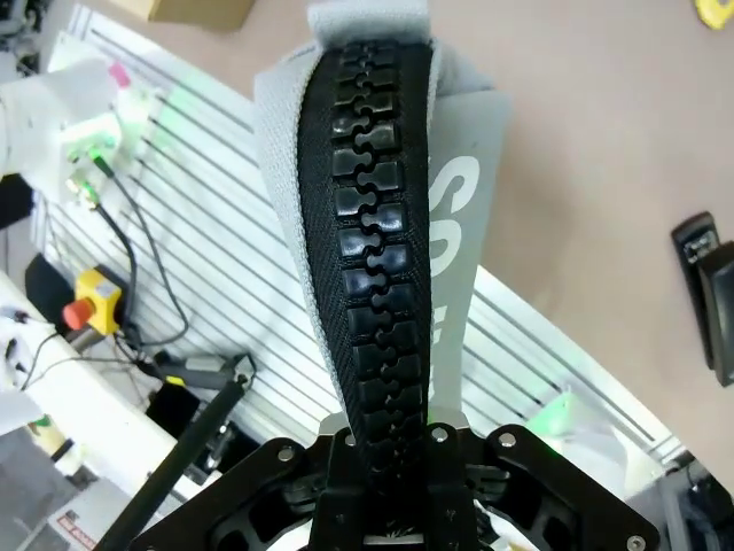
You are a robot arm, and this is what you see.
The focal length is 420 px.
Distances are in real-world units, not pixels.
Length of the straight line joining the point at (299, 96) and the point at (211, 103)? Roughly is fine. That's roughly 40 cm.
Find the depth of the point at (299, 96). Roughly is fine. I'd estimate 8 cm.
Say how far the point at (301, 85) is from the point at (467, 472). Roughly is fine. Roughly 10 cm in a straight line.
